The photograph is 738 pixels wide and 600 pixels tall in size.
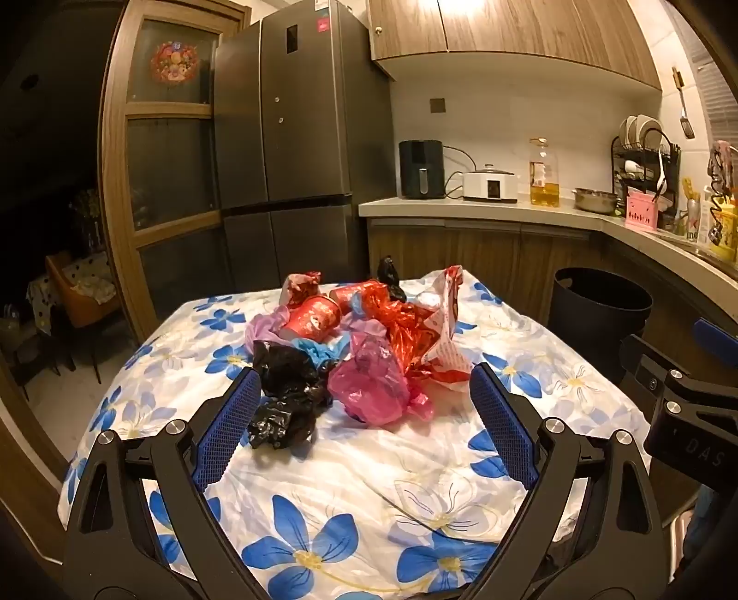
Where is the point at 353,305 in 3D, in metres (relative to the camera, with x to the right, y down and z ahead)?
(-0.019, 0.017, 0.415)

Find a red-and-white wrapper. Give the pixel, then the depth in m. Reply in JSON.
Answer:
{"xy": [443, 341], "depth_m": 0.251}

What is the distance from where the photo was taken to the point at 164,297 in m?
1.06

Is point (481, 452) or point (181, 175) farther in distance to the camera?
point (181, 175)

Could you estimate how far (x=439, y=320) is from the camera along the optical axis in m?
0.27

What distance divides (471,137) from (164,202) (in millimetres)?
1592

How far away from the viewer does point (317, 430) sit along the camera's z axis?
0.26 metres

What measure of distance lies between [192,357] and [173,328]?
0.16 meters

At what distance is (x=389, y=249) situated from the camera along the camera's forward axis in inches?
44.54

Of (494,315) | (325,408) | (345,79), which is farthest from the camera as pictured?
(345,79)

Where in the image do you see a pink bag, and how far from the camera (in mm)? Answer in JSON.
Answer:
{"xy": [369, 387], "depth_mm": 259}

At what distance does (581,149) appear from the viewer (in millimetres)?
1045

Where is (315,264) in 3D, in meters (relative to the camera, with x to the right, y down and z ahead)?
(-0.204, -0.120, 1.128)

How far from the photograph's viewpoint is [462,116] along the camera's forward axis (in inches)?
49.45

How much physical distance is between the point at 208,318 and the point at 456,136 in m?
1.46

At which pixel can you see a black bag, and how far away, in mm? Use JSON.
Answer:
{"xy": [285, 397], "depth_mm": 257}

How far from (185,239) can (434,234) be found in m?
1.14

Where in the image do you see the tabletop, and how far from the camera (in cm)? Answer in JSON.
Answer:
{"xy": [350, 471], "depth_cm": 21.7}

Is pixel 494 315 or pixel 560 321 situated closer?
pixel 560 321

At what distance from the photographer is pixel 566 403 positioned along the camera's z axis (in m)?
0.26

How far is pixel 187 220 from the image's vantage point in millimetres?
1114
